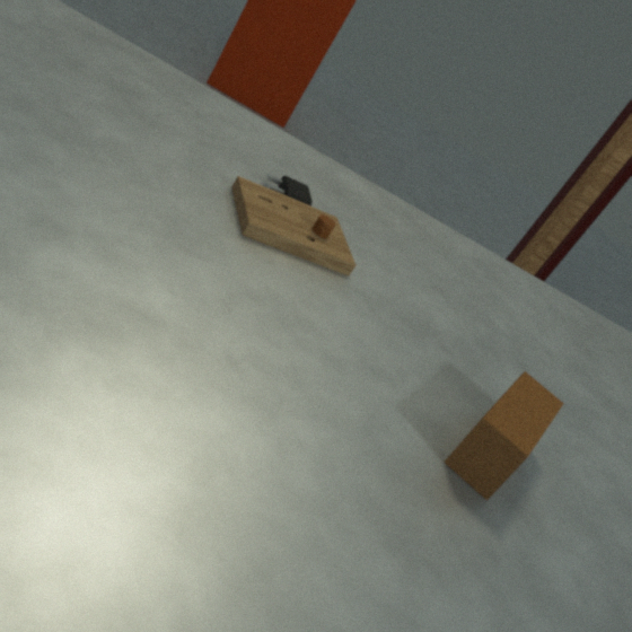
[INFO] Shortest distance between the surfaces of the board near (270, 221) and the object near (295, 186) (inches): 0.2 inches
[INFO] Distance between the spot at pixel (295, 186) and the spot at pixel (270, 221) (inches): 3.8 inches
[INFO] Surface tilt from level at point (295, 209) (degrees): 0 deg
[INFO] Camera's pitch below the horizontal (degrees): 27 deg
